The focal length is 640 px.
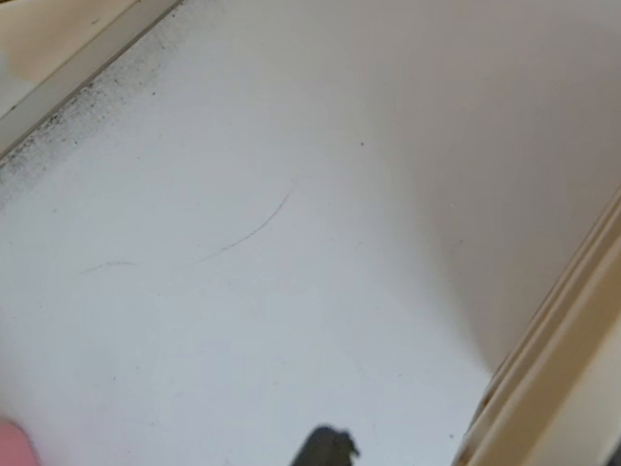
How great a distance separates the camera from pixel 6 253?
461mm

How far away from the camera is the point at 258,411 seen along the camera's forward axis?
0.40 metres

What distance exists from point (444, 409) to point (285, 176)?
6.06 inches

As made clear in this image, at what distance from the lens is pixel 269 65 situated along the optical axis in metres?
0.41

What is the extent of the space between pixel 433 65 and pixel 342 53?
0.188ft

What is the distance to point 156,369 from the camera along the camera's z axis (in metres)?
0.42

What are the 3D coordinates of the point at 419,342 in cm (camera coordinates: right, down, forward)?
(6.3, 5.6, 36.5)

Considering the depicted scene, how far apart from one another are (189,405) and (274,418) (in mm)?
51

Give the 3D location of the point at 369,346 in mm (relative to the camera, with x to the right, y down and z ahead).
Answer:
(37, 58, 376)

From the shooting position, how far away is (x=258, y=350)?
399 mm

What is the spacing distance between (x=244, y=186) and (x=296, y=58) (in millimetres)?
79

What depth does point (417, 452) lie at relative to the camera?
0.36 metres

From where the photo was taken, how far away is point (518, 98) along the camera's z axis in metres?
0.35

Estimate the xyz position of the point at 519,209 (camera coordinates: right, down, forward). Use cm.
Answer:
(11.8, -1.1, 34.7)

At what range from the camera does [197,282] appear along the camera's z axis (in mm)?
414

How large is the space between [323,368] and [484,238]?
0.369 feet

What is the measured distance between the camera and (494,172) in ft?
1.16
